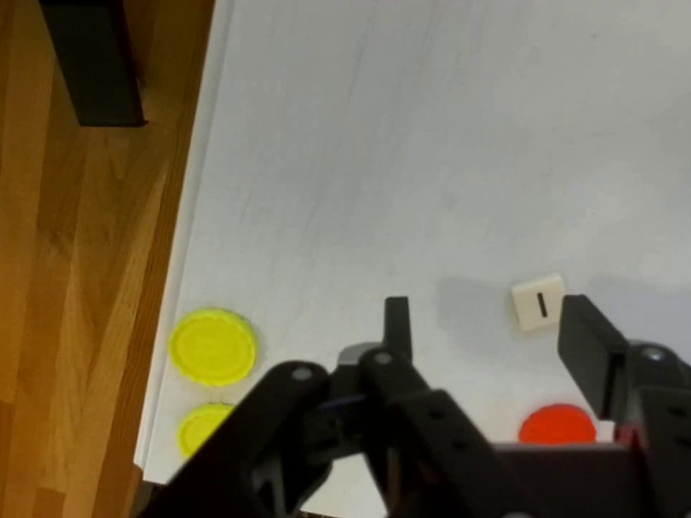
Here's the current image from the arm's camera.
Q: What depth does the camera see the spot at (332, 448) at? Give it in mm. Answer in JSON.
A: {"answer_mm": 118}
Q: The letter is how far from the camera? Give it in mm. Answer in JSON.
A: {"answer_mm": 197}
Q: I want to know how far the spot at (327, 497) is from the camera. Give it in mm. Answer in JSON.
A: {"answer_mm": 246}
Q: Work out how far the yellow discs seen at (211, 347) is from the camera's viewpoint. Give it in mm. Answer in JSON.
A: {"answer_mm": 201}
